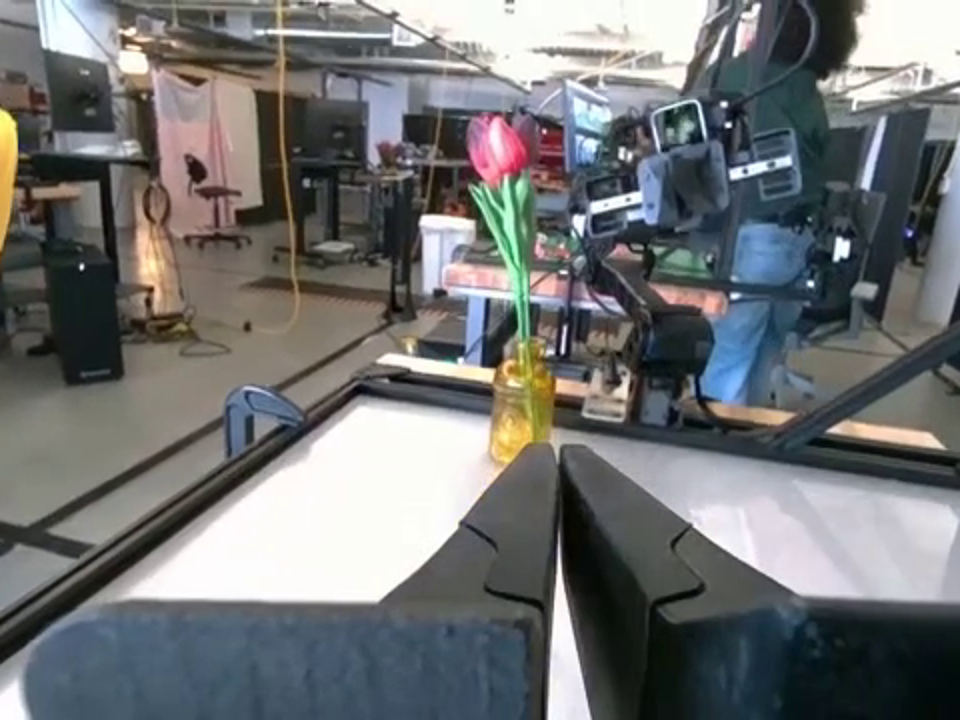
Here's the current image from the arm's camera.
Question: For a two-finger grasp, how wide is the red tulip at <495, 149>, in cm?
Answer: 4.5 cm

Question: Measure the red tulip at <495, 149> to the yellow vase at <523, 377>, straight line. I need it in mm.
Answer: 220 mm

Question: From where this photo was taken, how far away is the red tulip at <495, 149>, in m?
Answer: 0.530 m

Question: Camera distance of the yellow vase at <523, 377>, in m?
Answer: 0.641 m

